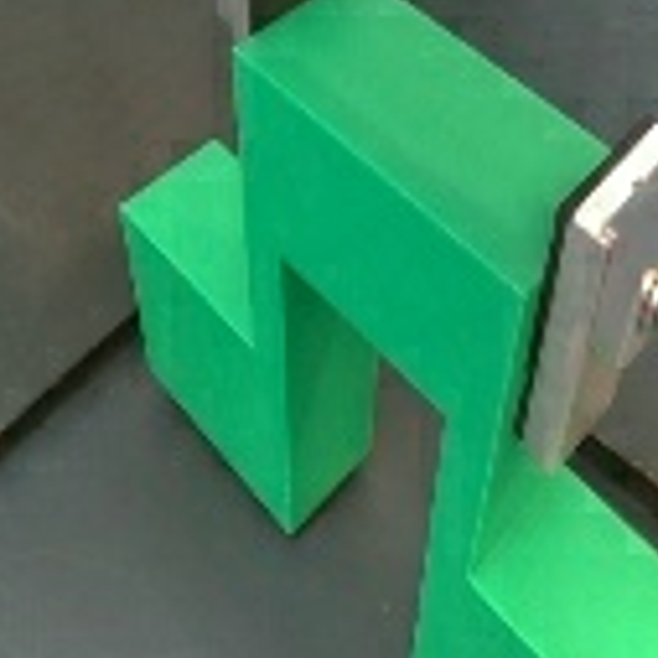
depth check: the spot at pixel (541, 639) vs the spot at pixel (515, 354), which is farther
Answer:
spot at pixel (541, 639)
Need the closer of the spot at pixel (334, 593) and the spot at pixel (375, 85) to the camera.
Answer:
spot at pixel (375, 85)
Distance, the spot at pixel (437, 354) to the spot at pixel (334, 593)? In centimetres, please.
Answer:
8.1
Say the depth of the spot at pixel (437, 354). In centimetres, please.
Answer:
13.9
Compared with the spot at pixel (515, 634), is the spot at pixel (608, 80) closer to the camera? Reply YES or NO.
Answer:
NO
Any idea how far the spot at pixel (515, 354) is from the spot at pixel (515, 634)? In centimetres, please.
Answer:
5.1
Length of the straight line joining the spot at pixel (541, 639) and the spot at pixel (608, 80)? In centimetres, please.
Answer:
12.6
